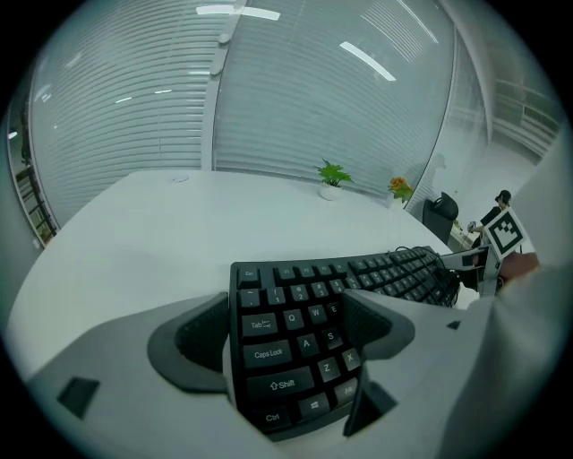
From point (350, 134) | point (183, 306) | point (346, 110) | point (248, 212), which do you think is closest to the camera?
point (183, 306)

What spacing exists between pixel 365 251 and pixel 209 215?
0.277 metres

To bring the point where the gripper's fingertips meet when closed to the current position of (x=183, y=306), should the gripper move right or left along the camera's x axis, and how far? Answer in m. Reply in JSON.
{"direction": "left", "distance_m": 0.066}

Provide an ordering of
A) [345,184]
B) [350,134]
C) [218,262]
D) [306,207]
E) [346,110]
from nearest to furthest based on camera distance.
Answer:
[218,262], [306,207], [346,110], [350,134], [345,184]

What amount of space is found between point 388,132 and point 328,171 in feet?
1.351

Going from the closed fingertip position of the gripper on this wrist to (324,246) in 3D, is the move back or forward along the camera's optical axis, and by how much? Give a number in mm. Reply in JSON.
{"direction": "forward", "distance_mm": 101}

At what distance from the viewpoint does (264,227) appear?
21.4 centimetres

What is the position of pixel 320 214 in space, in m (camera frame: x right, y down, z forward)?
(0.074, -0.028, 0.291)

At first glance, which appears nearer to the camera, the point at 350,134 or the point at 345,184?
the point at 350,134

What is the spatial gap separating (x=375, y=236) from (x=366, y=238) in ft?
0.132

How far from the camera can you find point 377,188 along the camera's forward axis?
58.3 cm

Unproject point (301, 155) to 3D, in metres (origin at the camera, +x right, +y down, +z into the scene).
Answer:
(0.047, -0.242, 0.422)

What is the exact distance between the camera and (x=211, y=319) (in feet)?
0.213

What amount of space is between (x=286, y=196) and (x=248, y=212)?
122 millimetres

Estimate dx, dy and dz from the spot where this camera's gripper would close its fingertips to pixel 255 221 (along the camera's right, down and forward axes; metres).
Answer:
(-0.061, -0.063, 0.111)

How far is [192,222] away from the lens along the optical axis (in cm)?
17.8

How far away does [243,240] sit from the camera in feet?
0.594

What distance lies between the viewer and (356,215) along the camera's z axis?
0.339 meters

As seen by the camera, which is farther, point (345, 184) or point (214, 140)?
point (345, 184)

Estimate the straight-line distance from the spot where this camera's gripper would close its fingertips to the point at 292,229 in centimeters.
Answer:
12.7

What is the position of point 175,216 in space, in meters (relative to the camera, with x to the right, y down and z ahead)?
(-0.176, -0.017, 0.177)

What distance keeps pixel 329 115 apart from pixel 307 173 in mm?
214

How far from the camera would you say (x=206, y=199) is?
0.235 meters

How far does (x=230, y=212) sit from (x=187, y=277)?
13.4 cm

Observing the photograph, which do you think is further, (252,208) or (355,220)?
(355,220)

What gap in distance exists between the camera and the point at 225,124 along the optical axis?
12.14 inches

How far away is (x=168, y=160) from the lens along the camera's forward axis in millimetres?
309
